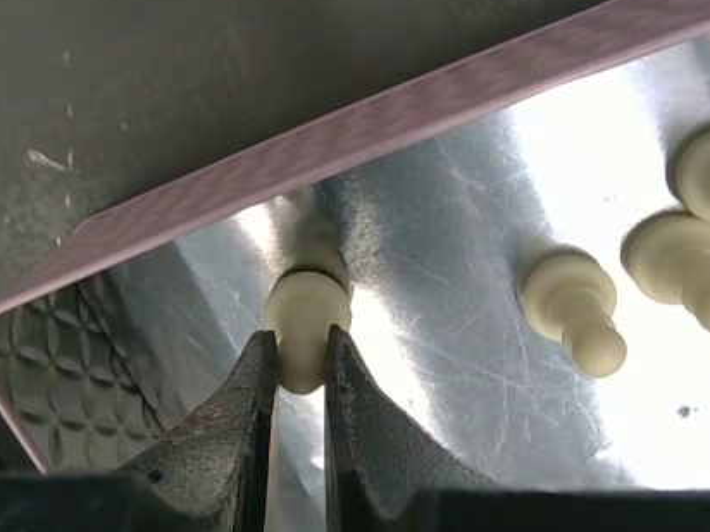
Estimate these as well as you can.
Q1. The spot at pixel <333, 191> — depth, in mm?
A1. ~158 millimetres.

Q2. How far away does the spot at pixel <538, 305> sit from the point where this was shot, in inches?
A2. ~6.2 inches.

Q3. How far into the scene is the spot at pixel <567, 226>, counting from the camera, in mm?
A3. ~159 millimetres.

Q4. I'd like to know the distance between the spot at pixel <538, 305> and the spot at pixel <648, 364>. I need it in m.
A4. ~0.039 metres.

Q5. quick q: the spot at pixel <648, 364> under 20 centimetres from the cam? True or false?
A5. True.

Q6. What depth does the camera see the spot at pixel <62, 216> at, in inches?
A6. ~6.6 inches.

